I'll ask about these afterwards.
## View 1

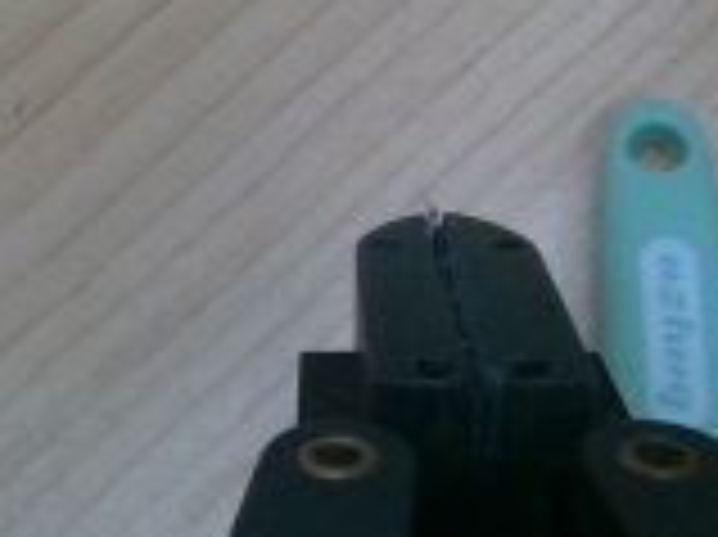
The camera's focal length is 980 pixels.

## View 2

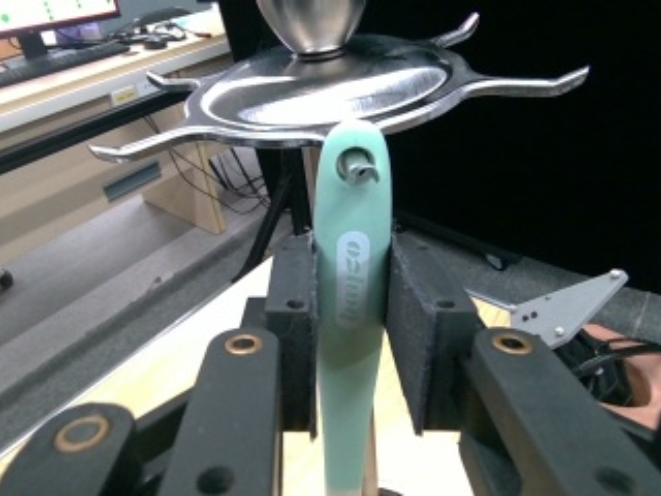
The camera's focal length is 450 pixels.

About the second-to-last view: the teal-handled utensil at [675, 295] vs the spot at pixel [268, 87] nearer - the teal-handled utensil at [675, 295]
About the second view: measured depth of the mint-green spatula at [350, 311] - 4.5 inches
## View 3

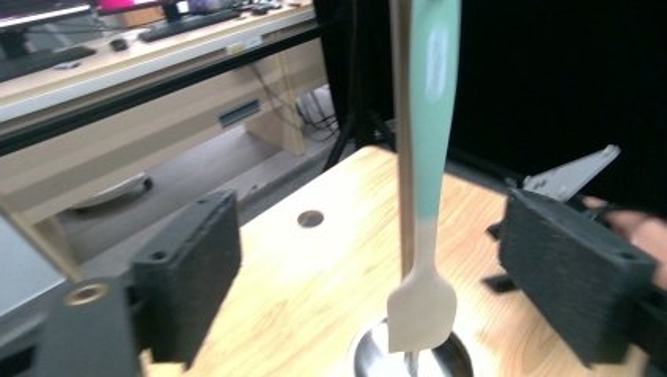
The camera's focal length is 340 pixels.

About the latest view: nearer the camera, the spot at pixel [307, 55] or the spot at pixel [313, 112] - the spot at pixel [307, 55]
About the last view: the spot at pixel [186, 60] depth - 52.0 inches
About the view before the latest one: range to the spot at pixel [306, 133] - 4.0 inches
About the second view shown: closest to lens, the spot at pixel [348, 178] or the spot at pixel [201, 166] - the spot at pixel [348, 178]
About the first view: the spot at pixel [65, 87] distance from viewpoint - 6.0 inches
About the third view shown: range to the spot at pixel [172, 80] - 40.8 inches
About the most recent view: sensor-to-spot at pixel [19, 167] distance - 43.9 inches
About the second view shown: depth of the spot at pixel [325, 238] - 4.1 inches
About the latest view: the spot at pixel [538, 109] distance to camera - 48.8 inches
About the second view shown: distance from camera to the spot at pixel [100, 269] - 68.6 inches
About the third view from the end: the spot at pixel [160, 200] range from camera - 5.7 inches
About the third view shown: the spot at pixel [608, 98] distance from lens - 42.1 inches
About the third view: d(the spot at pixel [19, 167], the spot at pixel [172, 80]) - 23.8 inches
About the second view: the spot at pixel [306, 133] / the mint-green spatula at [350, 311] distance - 1.8 inches
